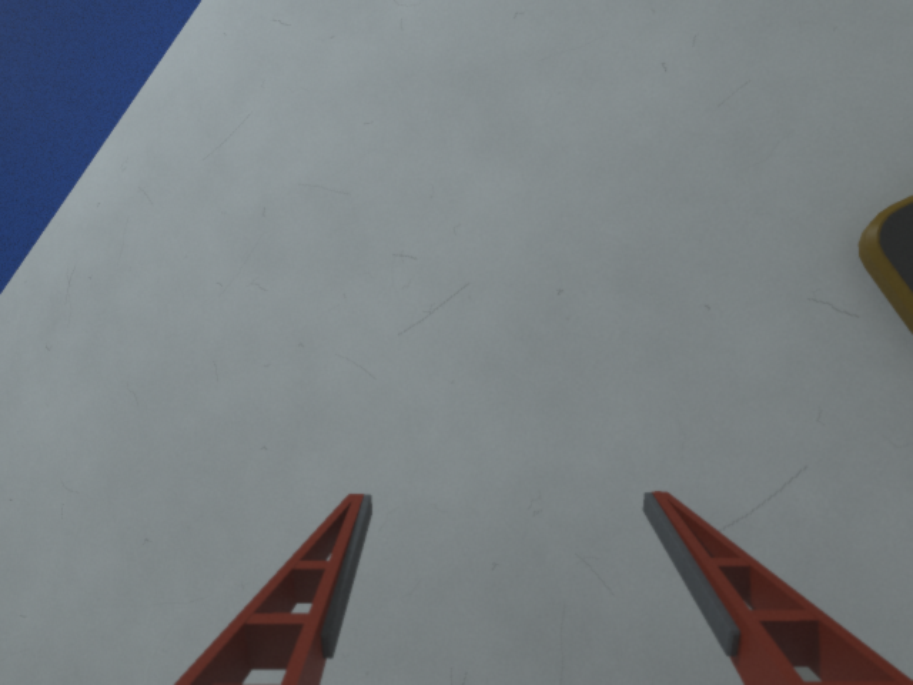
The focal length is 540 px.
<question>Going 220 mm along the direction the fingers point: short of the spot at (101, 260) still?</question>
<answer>no</answer>
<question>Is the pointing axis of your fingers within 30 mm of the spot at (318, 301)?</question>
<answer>no</answer>
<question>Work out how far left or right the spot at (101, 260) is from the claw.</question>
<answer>left by 154 mm</answer>
